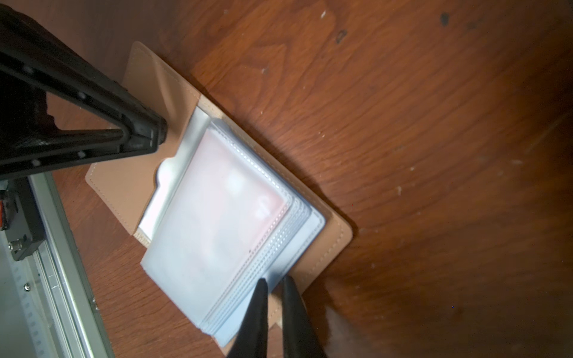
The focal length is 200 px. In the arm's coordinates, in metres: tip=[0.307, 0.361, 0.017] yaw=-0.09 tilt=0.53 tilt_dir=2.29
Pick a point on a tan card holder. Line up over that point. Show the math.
Tan card holder: pixel (122, 179)
Spot straight below the gripper: (280, 291)
Offset right in the picture ≈ -0.120 m
Offset up in the picture ≈ 0.043 m
Picture right, in the arm's axes = (cos(yaw), sin(yaw)) = (cos(-0.09), sin(-0.09)) = (0.996, -0.090)
Picture up, in the arm's axes = (-sin(yaw), cos(yaw)) = (0.090, 0.996)
Move = offset right × picture right + offset up × picture up = -0.120 × (0.996, -0.090) + 0.043 × (0.090, 0.996) = (-0.116, 0.054) m
Goal = tip + move = (0.307, 0.361) + (-0.116, 0.054) = (0.191, 0.415) m
Distance to move = √((-0.116)² + 0.054²) = 0.128 m
Lined up before the move (within 0.02 m)? 0.128 ≥ 0.02, so no
